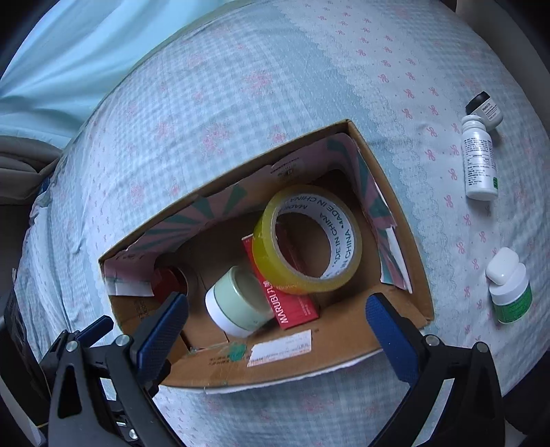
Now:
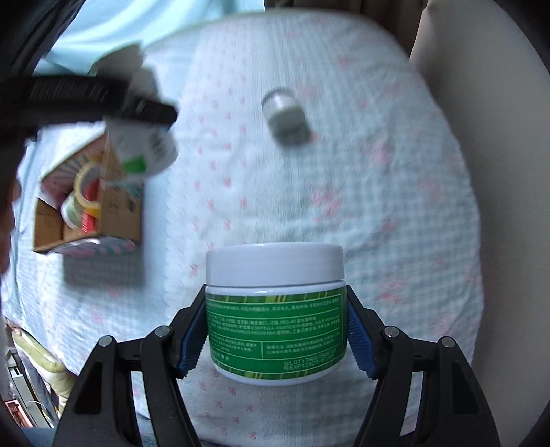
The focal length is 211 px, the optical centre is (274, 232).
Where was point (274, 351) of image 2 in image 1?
moved
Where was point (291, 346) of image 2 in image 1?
moved
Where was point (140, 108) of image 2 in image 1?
moved
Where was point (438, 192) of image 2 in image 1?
out of view
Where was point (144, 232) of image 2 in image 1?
hidden
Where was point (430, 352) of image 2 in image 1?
on the gripper
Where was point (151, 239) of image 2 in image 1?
hidden
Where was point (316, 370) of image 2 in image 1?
on the gripper
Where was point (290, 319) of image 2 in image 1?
moved
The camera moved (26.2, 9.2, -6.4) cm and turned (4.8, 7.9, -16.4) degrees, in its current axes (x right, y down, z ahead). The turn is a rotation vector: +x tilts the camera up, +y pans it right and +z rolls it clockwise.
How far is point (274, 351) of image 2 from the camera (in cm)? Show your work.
In image 1: it moved, so can't triangulate
Estimated depth ≈ 6.8 cm
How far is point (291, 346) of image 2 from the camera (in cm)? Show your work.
In image 1: it moved, so can't triangulate
Estimated depth ≈ 6.9 cm
